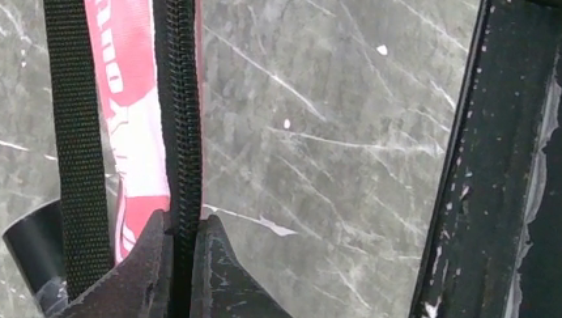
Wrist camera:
Pixel (550,73) closer than 800 millimetres to the lens? Reply YES or NO.
YES
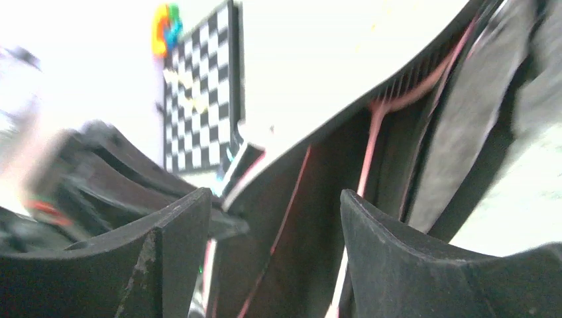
Pixel (158,116) closer than 1100 millimetres to the lens? Reply YES or NO.
YES
